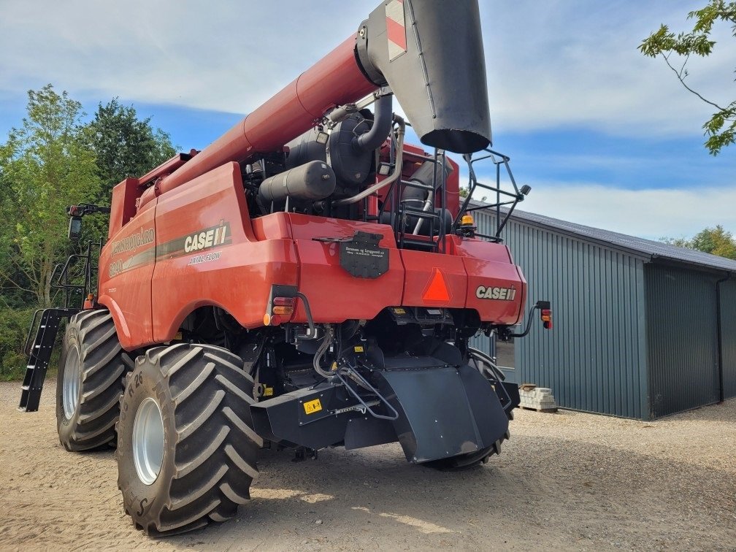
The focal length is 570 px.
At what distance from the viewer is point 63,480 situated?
17.3 ft

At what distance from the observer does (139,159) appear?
2039cm

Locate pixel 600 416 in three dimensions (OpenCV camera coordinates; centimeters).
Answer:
(433, 261, 1068)

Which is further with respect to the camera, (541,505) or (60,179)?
(60,179)

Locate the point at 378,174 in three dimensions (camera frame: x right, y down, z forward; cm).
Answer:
(10, -92, 524)

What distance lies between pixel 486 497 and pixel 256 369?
2.25 metres

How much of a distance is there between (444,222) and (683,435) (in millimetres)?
6261

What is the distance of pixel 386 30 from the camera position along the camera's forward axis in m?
3.51

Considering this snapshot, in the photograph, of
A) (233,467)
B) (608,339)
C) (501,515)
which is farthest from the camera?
(608,339)

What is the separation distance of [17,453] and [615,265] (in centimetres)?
993

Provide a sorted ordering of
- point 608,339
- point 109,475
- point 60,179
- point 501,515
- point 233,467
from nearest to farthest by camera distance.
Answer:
1. point 233,467
2. point 501,515
3. point 109,475
4. point 608,339
5. point 60,179

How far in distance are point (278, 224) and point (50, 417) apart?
6925 mm

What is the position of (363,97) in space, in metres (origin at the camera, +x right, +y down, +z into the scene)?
(-0.03, -1.23, 3.96)

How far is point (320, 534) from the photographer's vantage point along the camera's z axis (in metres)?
3.93

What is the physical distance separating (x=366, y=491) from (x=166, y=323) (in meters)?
2.25

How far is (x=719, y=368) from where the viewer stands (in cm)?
1346

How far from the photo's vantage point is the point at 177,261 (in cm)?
479

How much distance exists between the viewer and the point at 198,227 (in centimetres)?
460

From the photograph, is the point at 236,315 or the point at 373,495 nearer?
the point at 236,315

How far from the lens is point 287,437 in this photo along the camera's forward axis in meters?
3.88

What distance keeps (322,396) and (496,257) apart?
226cm

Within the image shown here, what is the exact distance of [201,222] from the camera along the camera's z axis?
455 centimetres
